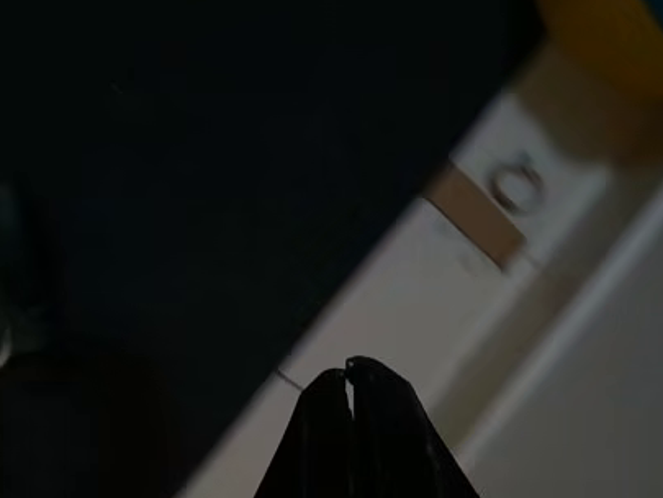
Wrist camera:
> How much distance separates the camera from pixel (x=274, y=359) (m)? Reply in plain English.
Pixel (x=274, y=359) has a depth from the camera of 0.651 m.
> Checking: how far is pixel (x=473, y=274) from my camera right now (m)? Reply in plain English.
The z-distance from the camera to pixel (x=473, y=274) is 0.689 m.
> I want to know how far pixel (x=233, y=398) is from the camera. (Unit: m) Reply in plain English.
In this image, the depth of pixel (x=233, y=398) is roughly 0.646 m.
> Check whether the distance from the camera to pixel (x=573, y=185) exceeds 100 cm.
no
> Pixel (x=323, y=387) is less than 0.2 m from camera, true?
yes
